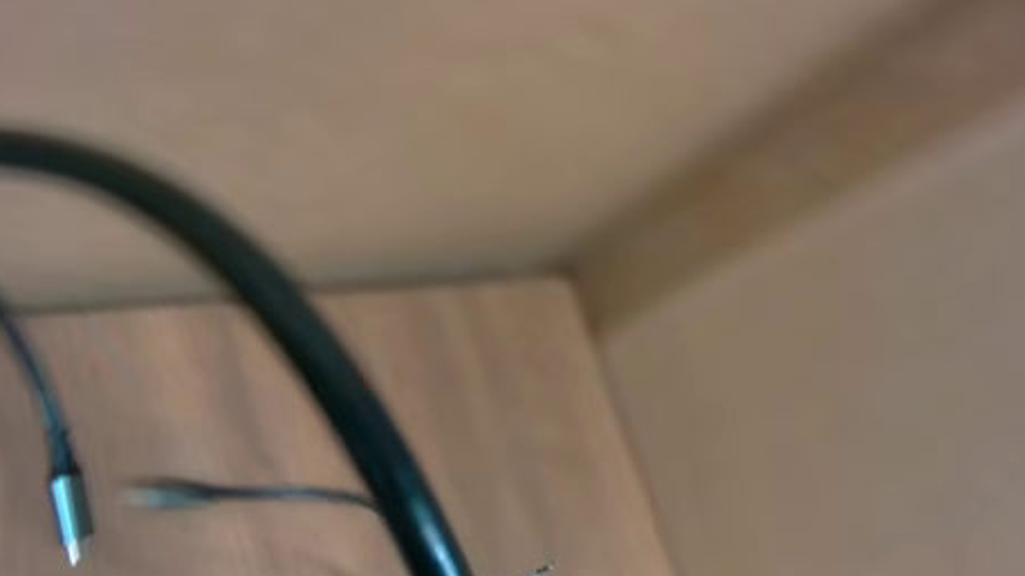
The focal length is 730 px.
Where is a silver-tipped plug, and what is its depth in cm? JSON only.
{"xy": [66, 485], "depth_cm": 32.7}
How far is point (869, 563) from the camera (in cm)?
40.9
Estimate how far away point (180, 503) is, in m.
0.353
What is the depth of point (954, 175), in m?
0.355
